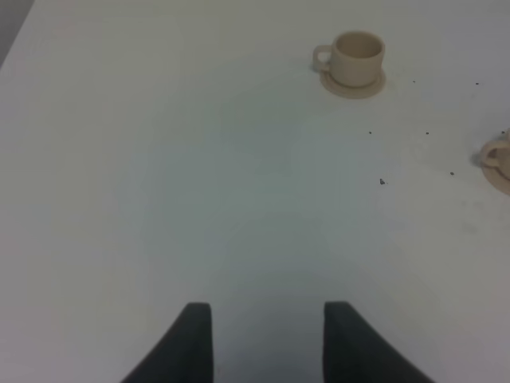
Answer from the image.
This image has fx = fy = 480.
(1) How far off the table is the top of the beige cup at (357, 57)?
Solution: It reaches 4.3cm.
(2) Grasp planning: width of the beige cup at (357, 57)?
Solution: Somewhere near 5.8cm.
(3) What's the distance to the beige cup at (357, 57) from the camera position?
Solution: Depth: 55.1cm.
